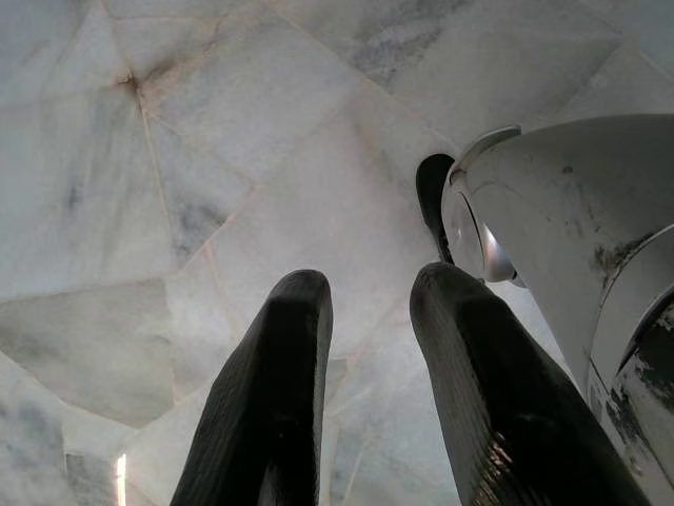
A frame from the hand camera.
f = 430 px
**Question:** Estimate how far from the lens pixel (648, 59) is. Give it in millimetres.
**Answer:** 589 mm or so.

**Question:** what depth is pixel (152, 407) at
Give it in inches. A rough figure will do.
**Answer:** 30 in from the camera.

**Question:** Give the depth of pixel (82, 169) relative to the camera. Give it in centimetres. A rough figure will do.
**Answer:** Somewhere near 71 cm.

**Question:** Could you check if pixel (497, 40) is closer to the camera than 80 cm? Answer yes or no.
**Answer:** yes

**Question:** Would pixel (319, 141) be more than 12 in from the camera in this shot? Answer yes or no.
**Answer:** yes

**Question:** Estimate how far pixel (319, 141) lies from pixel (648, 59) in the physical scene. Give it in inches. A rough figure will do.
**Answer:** Just about 19 in.

